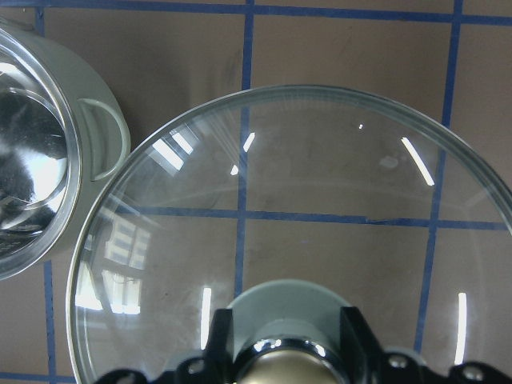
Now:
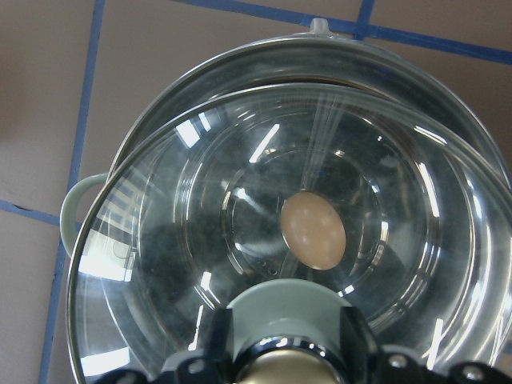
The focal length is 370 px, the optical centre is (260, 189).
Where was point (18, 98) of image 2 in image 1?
out of view
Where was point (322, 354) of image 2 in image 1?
moved
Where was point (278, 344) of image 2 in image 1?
moved
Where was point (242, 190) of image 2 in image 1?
out of view
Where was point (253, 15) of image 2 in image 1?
out of view
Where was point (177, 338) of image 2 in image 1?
out of view
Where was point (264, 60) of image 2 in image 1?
out of view
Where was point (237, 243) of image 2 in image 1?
out of view
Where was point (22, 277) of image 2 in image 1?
out of view
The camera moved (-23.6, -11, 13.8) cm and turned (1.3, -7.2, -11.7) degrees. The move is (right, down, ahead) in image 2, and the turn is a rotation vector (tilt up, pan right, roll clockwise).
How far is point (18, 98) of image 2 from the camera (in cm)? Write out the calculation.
Match in image 1: out of view, so can't triangulate
Estimated depth: about 37.5 cm
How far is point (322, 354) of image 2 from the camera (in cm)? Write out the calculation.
Match in image 1: it moved, so can't triangulate
Estimated depth: about 13.1 cm
